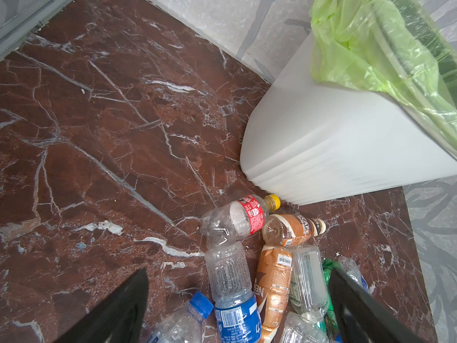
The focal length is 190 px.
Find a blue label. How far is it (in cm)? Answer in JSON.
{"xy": [238, 320], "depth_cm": 25.7}
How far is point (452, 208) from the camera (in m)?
0.661
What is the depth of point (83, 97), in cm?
31.4
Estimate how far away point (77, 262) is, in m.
0.246
